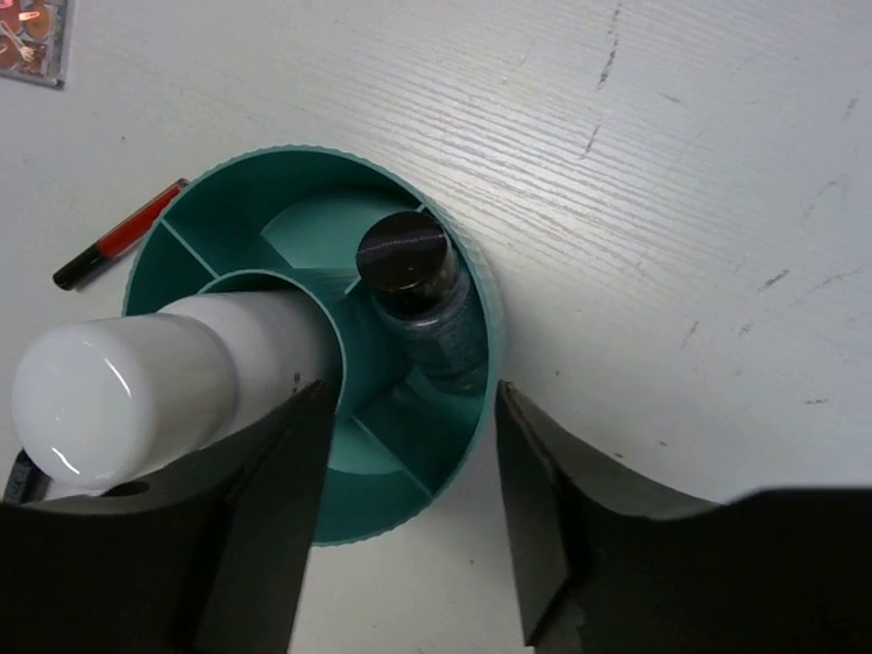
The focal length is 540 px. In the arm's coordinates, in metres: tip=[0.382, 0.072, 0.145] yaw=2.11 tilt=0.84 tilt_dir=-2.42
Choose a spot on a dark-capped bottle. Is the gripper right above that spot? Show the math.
Dark-capped bottle: at (410, 266)
Spot straight below the gripper: (449, 369)
Offset right in the image: about -0.004 m
Offset up in the image: about 0.036 m
Image right, in the arm's axes = (cos(yaw), sin(yaw)) = (cos(2.11), sin(2.11)) = (-0.513, 0.858)
Image up, in the arm's axes = (-sin(yaw), cos(yaw)) = (-0.858, -0.513)
Move = offset right * image right + offset up * image up = -0.004 * (-0.513, 0.858) + 0.036 * (-0.858, -0.513) = (-0.029, -0.022) m
Target = tip + move = (0.382, 0.072) + (-0.029, -0.022) = (0.353, 0.050) m
Distance to move = sqrt((-0.029)^2 + (-0.022)^2) = 0.036 m
Lined up (within 0.02 m)? 0.036 >= 0.02, so no
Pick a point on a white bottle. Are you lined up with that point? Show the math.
White bottle: at (123, 395)
Spot straight below the gripper: (449, 369)
Offset right in the image: about -0.046 m
Offset up in the image: about 0.007 m (measured in the arm's xy plane; from this camera angle, the point appears below the landing spot)
Image right, in the arm's axes = (cos(yaw), sin(yaw)) = (cos(2.11), sin(2.11)) = (-0.513, 0.858)
Image up, in the arm's axes = (-sin(yaw), cos(yaw)) = (-0.858, -0.513)
Move = offset right * image right + offset up * image up = -0.046 * (-0.513, 0.858) + 0.007 * (-0.858, -0.513) = (0.018, -0.043) m
Target = tip + move = (0.382, 0.072) + (0.018, -0.043) = (0.400, 0.029) m
Distance to move = sqrt(0.018^2 + (-0.043)^2) = 0.047 m
Lined up (within 0.02 m)? 0.047 >= 0.02, so no
